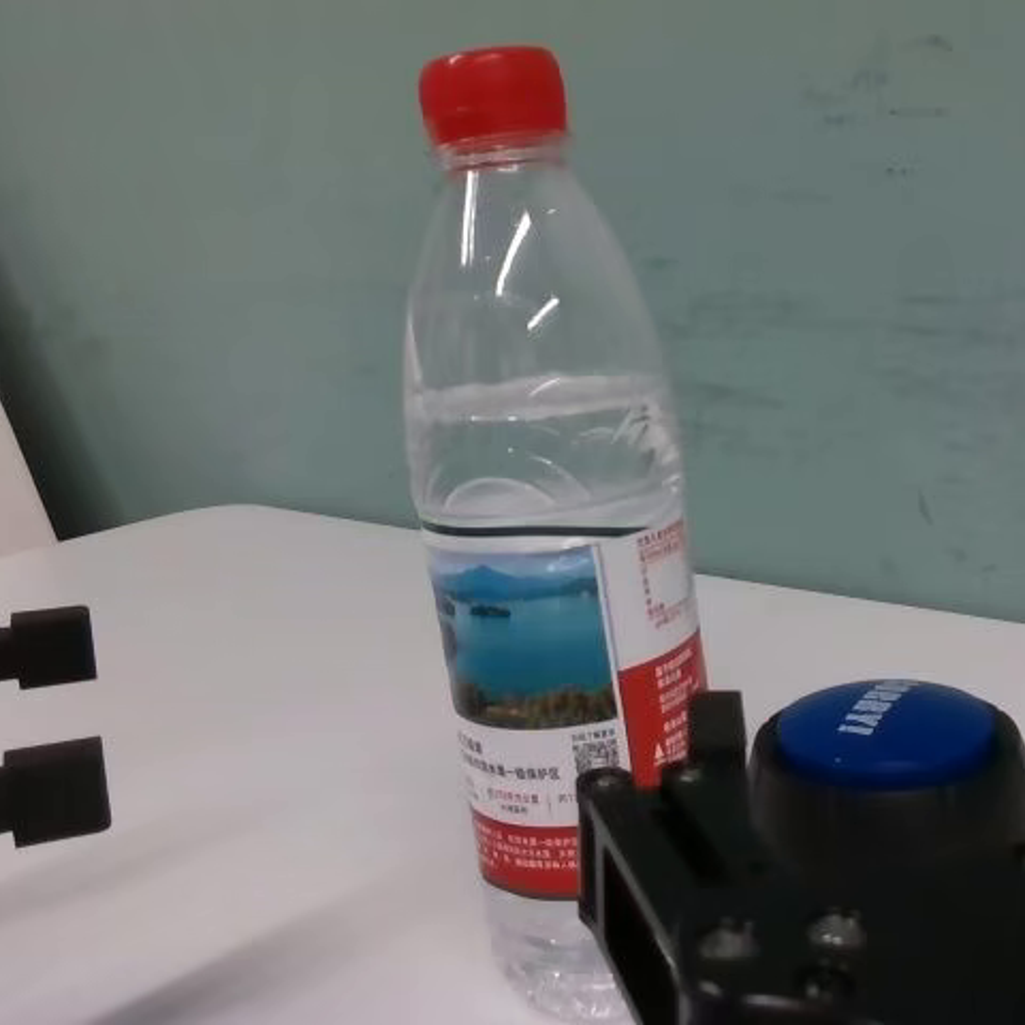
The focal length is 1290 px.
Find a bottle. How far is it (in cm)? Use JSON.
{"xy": [541, 417], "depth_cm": 27.2}
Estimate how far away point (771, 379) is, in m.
0.618
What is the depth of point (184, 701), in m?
0.478
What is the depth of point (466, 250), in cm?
27.1
